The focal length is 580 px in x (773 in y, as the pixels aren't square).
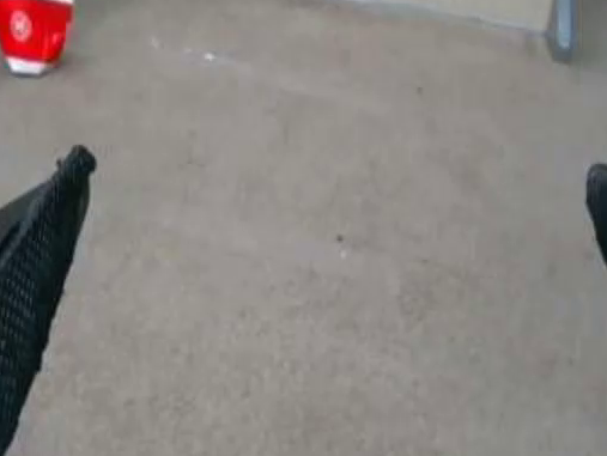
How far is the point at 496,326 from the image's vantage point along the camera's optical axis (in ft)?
2.013

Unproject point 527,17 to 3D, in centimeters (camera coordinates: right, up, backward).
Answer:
(50.0, 35.3, -129.9)

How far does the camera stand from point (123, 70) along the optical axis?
39.88 inches

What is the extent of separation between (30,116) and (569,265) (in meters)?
0.765

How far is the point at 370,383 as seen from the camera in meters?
0.546

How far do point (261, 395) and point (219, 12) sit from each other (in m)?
0.854

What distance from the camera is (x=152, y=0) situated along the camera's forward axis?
49.88 inches

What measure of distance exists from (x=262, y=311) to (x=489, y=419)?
0.753 ft

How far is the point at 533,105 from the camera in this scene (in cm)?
102.9

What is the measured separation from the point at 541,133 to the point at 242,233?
1.767ft

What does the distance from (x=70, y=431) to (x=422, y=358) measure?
1.052 ft

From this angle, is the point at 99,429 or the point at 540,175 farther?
the point at 540,175

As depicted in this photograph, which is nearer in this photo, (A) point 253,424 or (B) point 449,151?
(A) point 253,424

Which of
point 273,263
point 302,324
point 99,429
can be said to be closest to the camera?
point 99,429

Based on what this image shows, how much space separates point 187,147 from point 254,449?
43.6 centimetres

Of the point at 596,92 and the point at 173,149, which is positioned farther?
the point at 596,92

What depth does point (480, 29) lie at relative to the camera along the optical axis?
51.08 inches

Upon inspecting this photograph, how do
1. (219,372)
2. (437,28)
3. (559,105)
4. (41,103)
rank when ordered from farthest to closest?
(437,28) > (559,105) > (41,103) > (219,372)

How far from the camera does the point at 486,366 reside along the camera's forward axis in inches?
22.43

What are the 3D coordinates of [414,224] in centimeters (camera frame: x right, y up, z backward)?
(13.9, 0.3, -73.8)

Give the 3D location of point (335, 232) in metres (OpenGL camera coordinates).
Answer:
(0.039, -0.004, -0.714)

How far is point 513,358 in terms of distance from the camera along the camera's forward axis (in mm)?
580

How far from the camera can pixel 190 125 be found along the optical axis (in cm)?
88.8
